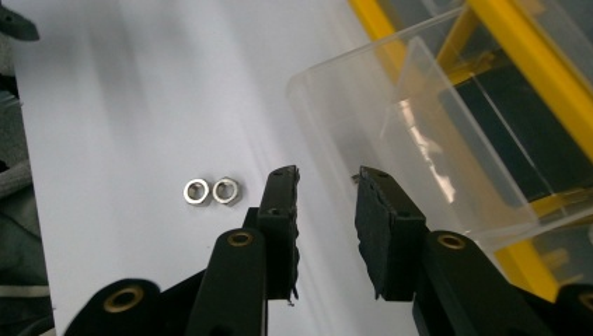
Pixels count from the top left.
**Question:** Between the nuts near (222, 202) and the surface at (91, 261), how far is it (cm)? No need to be exact.
**Answer:** 12 cm

**Question:** Is the surface at (481, 156) nearer than 20 cm to the camera or not? Write 1 for yes and 0 for no.
**Answer:** 1

**Question:** Is it the case that the surface at (508, 224) is closer to the camera than the surface at (239, 206)? Write 1 for yes and 0 for no.
**Answer:** 1

**Question:** How far is the nuts near (222, 202) from me, looking through this camera (cm)? No need to be exact.
**Answer:** 24 cm

**Question:** What's the as-the-crow-flies distance from the surface at (334, 262) to the surface at (508, 224) (cm)? No need to be exact.
**Answer:** 12 cm

